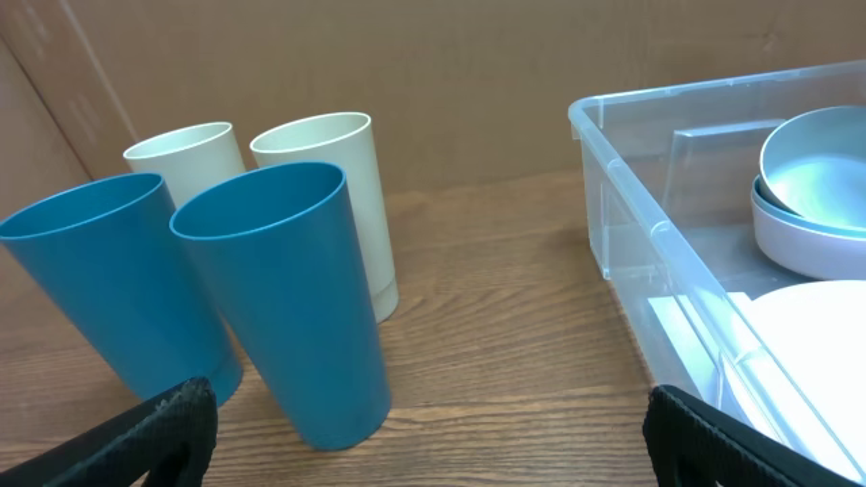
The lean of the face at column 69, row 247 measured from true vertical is 2°.
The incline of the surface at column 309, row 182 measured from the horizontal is 74°.
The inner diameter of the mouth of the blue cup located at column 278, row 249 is 8.6 cm.
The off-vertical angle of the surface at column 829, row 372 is 77°.
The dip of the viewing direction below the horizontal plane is 30°.
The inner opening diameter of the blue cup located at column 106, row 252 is 8.2 cm.
